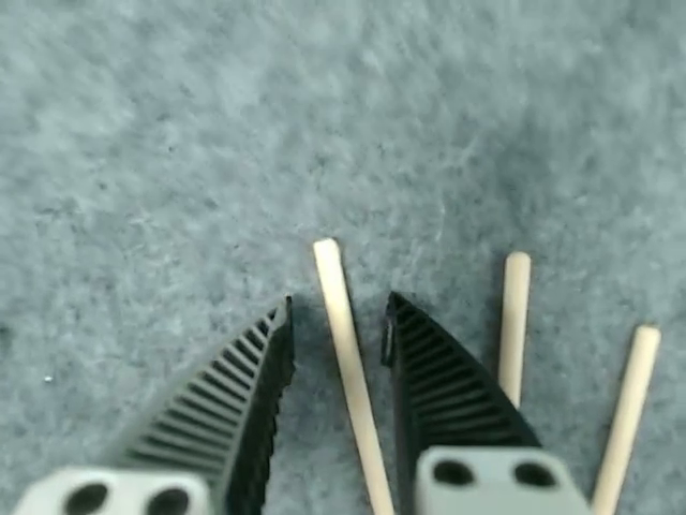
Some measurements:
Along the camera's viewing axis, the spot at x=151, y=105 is 113 mm out.
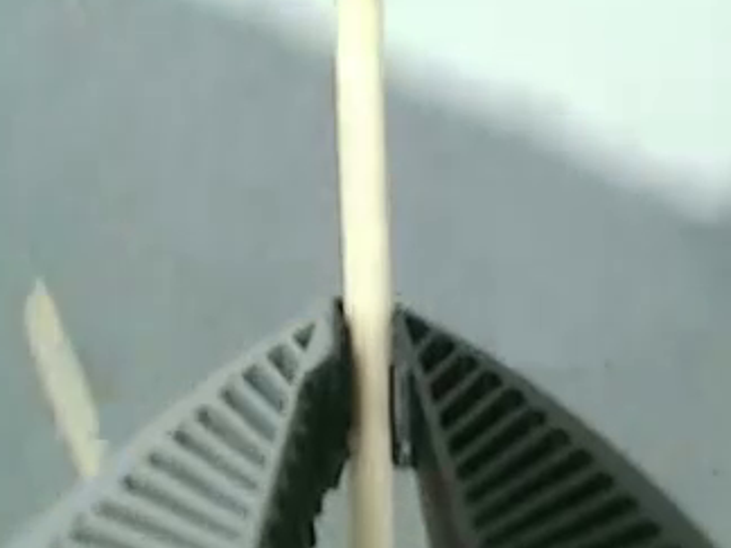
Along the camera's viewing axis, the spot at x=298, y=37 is 548 mm out.
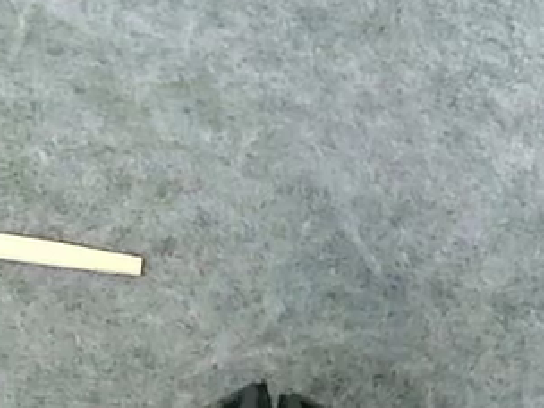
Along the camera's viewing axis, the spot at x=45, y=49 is 207 mm out.
